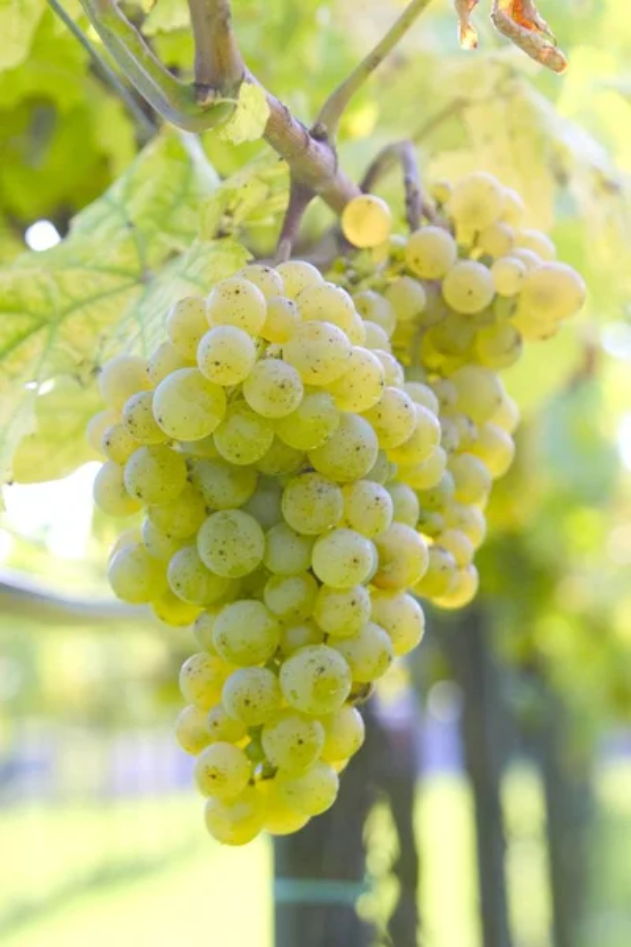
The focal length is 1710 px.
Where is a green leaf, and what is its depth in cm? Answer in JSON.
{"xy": [246, 116], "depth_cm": 40.7}
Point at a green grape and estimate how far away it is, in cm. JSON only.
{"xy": [188, 404], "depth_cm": 40.4}
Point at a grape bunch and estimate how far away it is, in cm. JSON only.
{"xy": [268, 531], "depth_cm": 42.2}
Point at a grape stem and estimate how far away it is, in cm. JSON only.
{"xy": [410, 180], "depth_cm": 50.1}
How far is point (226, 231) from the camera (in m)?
0.47
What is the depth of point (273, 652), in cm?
41.8
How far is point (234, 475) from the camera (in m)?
0.42
